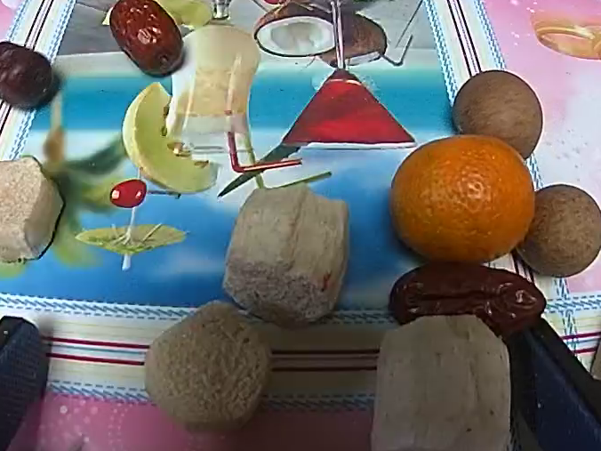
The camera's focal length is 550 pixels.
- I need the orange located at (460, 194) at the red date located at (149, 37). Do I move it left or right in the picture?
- left
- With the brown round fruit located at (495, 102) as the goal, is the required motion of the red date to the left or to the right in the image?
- right
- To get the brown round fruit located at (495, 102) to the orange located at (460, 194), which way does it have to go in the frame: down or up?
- down
